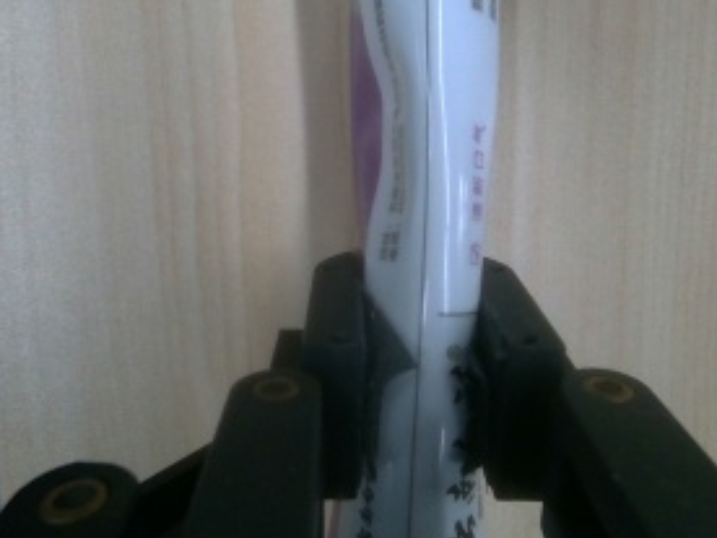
Of point (552, 136) and the tube at (427, 115), the more distant from the viewpoint is point (552, 136).
Point (593, 385) is at a depth of 7.0 cm.
In camera coordinates, point (359, 300) has a depth of 8.3 cm.
The 3D distance between the tube at (427, 115) and point (19, 235) comes to 8.7 cm.
The camera depth at point (19, 235) is 11.1 cm.
The depth of point (393, 469) is 8.2 cm.
Checking point (162, 508) against point (513, 518), the farther from the camera turns out to be point (513, 518).
